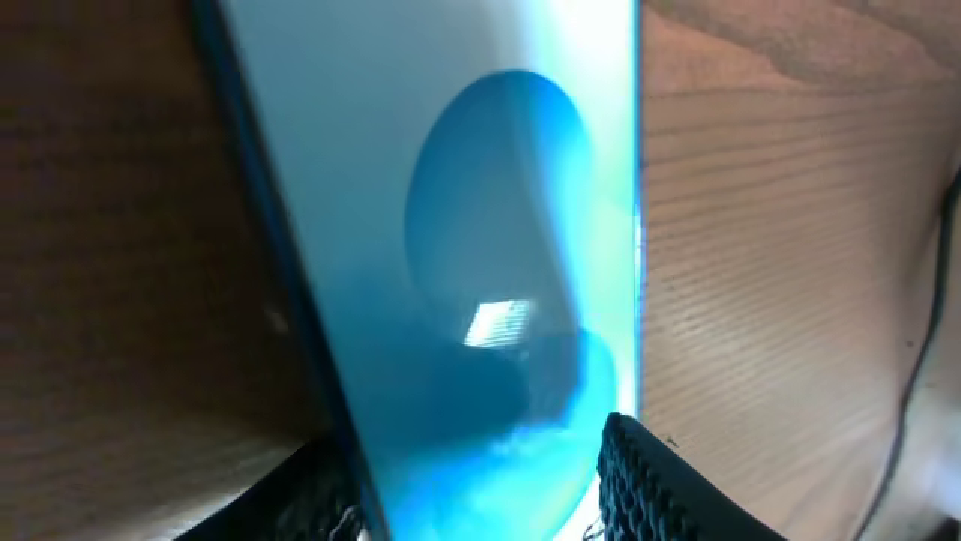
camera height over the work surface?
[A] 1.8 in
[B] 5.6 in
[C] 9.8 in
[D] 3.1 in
D
